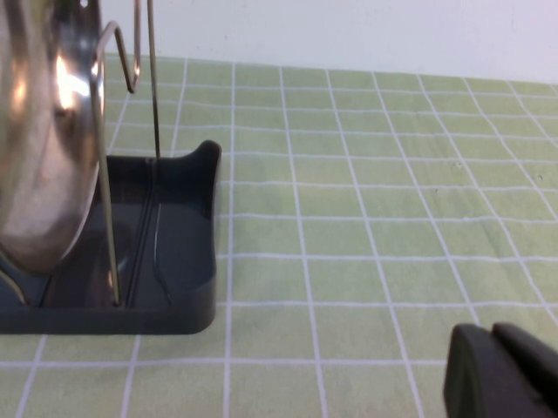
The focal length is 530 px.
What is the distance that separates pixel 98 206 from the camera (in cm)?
37.4

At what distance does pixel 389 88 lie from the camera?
55.6 centimetres

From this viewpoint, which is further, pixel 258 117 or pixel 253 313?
pixel 258 117

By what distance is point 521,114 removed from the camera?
21.48 inches

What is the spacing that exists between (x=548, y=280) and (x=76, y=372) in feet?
1.015

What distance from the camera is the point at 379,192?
42.2cm

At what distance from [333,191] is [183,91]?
0.188 metres

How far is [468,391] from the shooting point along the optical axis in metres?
0.096

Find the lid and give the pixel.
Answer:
(44, 140)

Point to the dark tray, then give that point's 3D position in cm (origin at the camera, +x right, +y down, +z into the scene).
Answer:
(175, 262), at (-6.6, 2.7, 34.4)

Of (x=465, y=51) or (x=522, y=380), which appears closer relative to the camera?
(x=522, y=380)

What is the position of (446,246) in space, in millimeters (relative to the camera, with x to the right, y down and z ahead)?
(123, 19, 385)

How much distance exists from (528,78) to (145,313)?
1.698ft

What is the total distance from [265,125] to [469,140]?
7.53 inches

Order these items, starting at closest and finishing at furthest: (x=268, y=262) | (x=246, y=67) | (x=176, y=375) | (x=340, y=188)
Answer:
1. (x=176, y=375)
2. (x=268, y=262)
3. (x=340, y=188)
4. (x=246, y=67)

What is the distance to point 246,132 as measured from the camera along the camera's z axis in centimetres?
46.4

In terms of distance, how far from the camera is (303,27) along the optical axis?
54.2 cm

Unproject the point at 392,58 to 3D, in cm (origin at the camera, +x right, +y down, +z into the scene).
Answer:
(12.4, -17.4, 57.2)

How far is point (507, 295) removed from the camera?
0.355 metres
